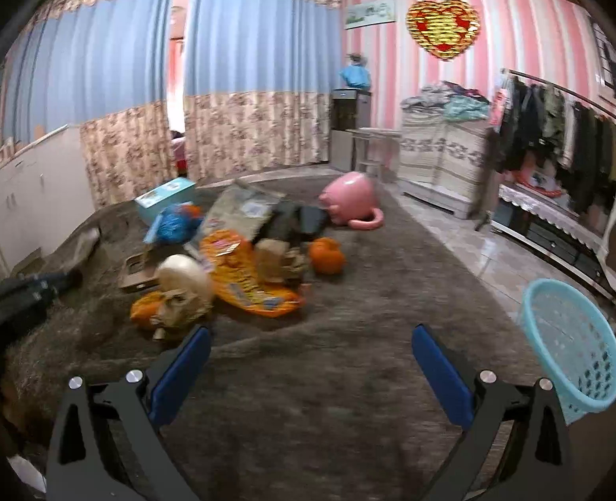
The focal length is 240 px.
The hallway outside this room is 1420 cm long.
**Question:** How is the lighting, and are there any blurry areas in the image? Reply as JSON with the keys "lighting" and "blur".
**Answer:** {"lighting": "indoor, moderately bright", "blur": "some blur, notably the dark object at the left edge"}

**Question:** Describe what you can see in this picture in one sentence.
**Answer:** A gripper with blue-padded fingers is held over a dark, fuzzy surface with a pile of wrappers, orange items and a pink pot on it, in a room with blue curtains, a pink striped wall and a rack of clothes.

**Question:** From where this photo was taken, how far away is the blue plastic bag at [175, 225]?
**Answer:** 30.2 centimetres

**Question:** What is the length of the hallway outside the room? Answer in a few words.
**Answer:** 1420 cm

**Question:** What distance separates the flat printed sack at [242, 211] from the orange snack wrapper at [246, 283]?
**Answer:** 9.8 centimetres

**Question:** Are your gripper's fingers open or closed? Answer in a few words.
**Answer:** Open

